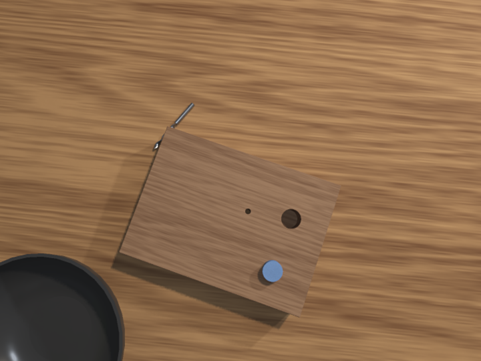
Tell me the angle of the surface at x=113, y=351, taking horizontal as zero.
About 46 degrees.
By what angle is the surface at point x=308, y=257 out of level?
About 0 degrees.
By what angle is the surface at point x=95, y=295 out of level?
About 30 degrees.
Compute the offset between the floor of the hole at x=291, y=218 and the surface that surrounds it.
About 0.9 inches.
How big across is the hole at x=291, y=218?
About 0.8 inches.
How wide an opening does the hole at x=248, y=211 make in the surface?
About 0.2 inches.
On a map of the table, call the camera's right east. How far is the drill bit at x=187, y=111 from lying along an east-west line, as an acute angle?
About 50 degrees.
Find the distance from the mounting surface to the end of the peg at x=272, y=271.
About 0.3 inches.
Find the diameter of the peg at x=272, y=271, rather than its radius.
About 0.7 inches.
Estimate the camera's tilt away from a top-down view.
About 7 degrees.
